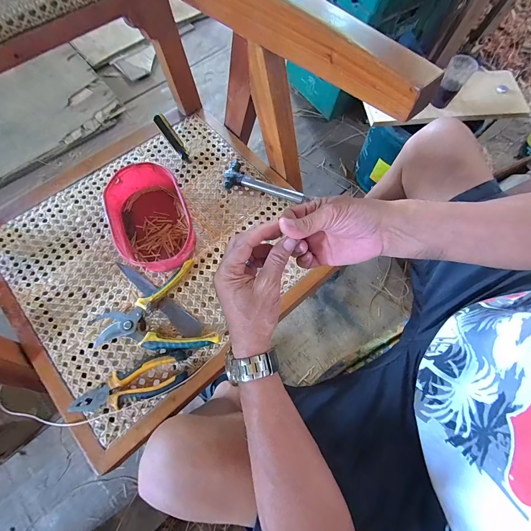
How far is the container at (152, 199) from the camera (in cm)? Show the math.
Edge pixels: (133, 163), (162, 273)
Real span across the line of sight: about 19.1 cm
Span in pixels = sqrt((162 - 133)^2 + (273 - 163)^2) = 114 px
Focal length: about 280 px
Distance = focal length * real span / span in pixels = 280 * 19.1 / 114 = 46.9 cm
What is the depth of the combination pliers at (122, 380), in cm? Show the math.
Edge pixels: (70, 404), (190, 356)
Real span across the line of sight: about 18.2 cm
Span in pixels = sqrt((190 - 70)^2 + (404 - 356)^2) = 129 px
Distance = focal length * real span / span in pixels = 280 * 18.2 / 129 = 39.5 cm
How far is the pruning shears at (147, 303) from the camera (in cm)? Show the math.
Edge pixels: (95, 339), (221, 338)
Real span across the line of sight: about 19.1 cm
Span in pixels = sqrt((221 - 95)^2 + (339 - 338)^2) = 126 px
Distance = focal length * real span / span in pixels = 280 * 19.1 / 126 = 42.4 cm
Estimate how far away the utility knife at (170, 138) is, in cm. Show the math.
Edge pixels: (156, 115), (190, 163)
Real span across the line of sight: about 11.3 cm
Span in pixels = sqrt((190 - 156)^2 + (163 - 115)^2) = 59 px
Distance = focal length * real span / span in pixels = 280 * 11.3 / 59 = 53.6 cm
